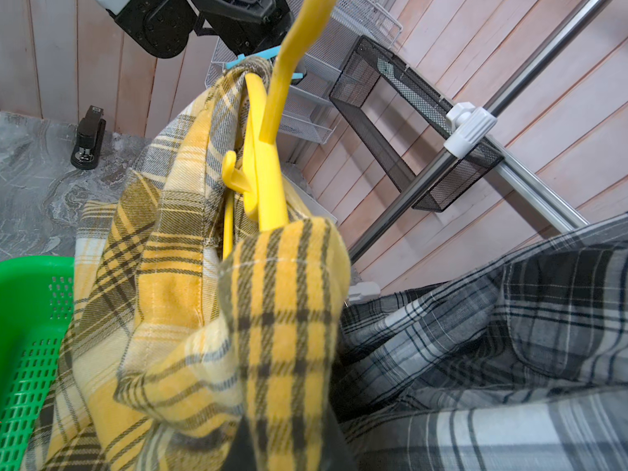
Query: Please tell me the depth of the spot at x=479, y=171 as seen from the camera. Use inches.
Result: 20
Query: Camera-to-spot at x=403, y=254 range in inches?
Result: 27
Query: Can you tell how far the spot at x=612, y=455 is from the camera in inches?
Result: 4
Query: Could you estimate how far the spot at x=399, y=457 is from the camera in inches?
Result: 6
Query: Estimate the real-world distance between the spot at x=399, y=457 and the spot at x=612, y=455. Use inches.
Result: 3
